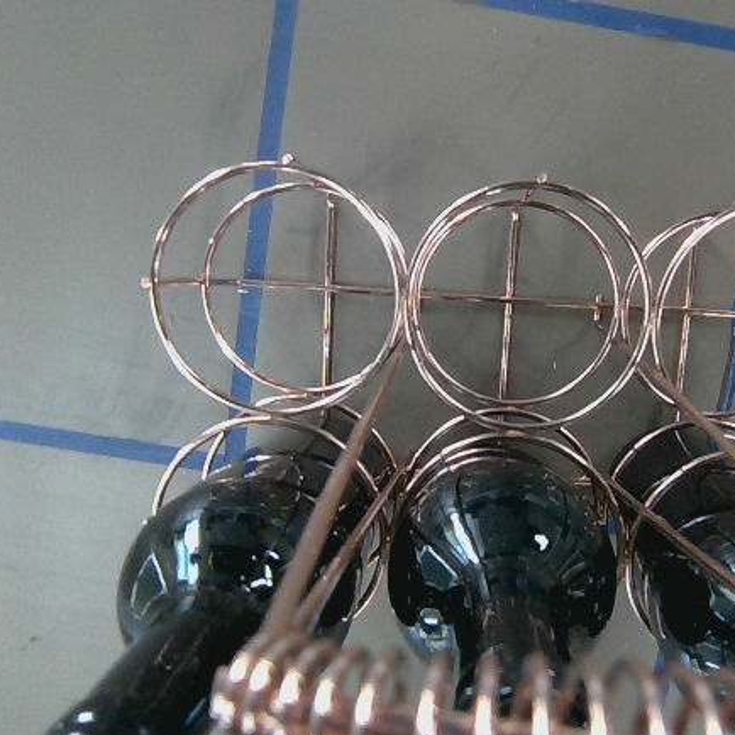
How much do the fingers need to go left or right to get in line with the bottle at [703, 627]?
right 5.7 cm
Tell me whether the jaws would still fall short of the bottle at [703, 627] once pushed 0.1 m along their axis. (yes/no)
no
